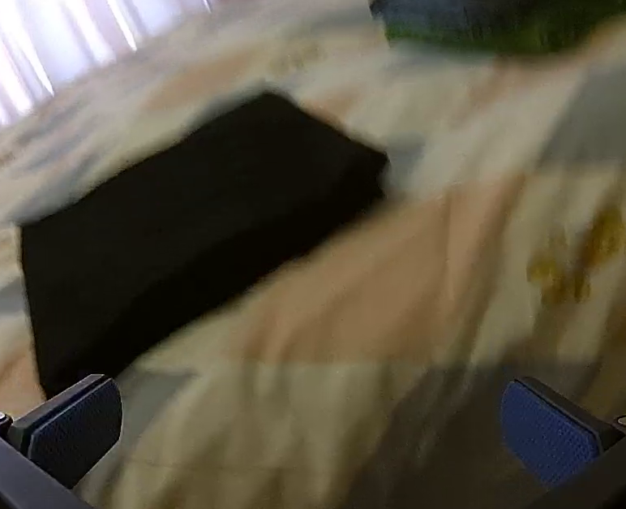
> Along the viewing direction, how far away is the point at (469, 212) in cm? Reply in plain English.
I'd estimate 37.8 centimeters.
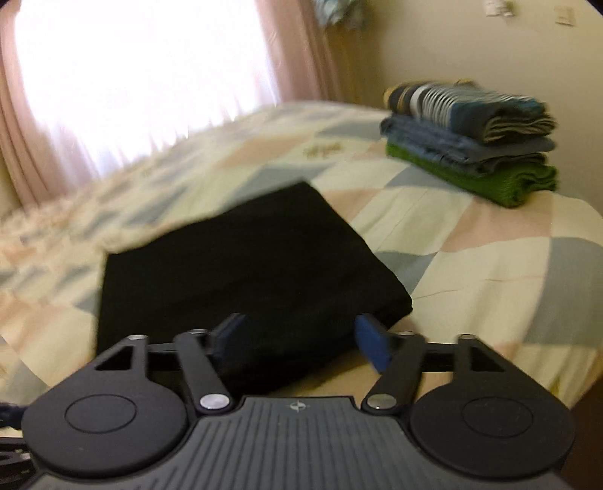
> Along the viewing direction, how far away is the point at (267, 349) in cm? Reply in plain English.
I'd estimate 17.6 centimeters.
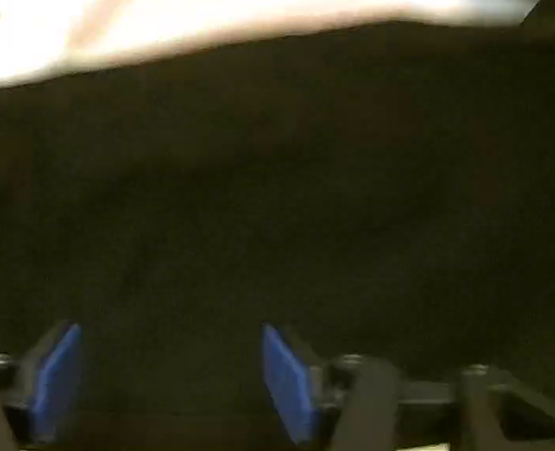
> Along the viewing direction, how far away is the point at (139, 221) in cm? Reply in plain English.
I'd estimate 23.1 centimeters.
